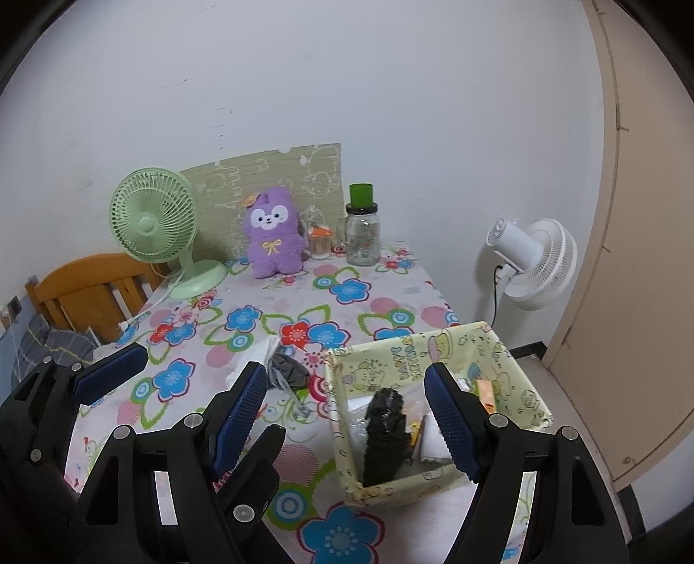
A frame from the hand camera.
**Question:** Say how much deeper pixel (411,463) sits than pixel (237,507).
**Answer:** about 6.9 inches

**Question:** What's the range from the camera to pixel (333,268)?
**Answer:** about 24.4 inches

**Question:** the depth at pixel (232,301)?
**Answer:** about 21.1 inches

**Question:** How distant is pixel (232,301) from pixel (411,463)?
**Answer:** about 18.3 inches

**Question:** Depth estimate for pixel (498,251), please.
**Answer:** about 25.1 inches

